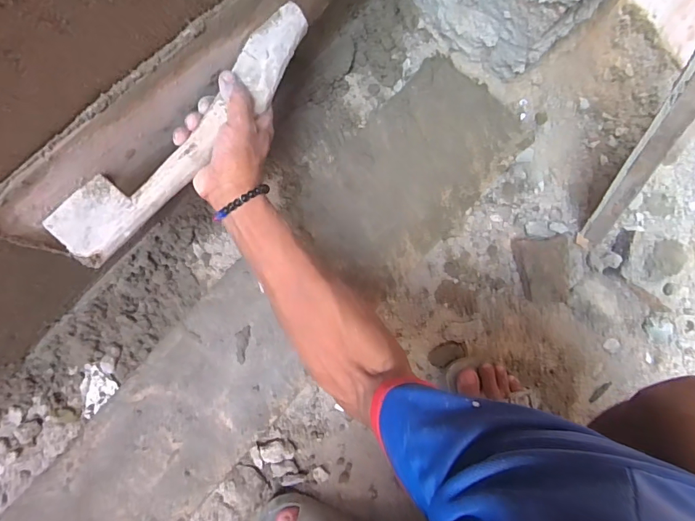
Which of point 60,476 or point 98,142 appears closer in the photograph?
point 98,142

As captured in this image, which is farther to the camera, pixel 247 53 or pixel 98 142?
pixel 247 53

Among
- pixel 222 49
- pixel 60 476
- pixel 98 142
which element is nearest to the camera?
pixel 98 142

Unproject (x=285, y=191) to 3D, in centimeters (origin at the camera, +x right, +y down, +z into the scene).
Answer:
(-8.6, -9.8, 61.1)

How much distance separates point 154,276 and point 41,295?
0.133 meters

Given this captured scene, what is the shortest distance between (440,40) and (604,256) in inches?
14.65

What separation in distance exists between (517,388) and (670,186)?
0.384 meters

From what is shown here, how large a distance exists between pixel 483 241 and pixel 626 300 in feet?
0.712

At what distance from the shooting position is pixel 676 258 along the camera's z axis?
0.572 meters

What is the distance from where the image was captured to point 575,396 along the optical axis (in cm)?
61.0

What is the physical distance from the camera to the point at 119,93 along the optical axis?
1.165 ft

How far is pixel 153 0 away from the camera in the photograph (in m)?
0.322

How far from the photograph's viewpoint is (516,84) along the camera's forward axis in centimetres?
60.1

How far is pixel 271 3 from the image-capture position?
1.381 feet

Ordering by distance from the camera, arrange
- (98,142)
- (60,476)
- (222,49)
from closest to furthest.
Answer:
(98,142)
(222,49)
(60,476)

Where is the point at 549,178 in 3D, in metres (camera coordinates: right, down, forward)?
(0.290, -0.118, 0.623)

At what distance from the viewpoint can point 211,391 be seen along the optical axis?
56.0 centimetres

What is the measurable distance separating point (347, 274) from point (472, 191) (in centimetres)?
19.9

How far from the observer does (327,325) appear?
0.418 m

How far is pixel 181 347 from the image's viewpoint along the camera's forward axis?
0.566m

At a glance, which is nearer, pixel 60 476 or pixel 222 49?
pixel 222 49

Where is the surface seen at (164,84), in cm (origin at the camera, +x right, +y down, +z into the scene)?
(-16.2, -15.7, 38.6)

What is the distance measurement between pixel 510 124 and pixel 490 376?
33.7 cm
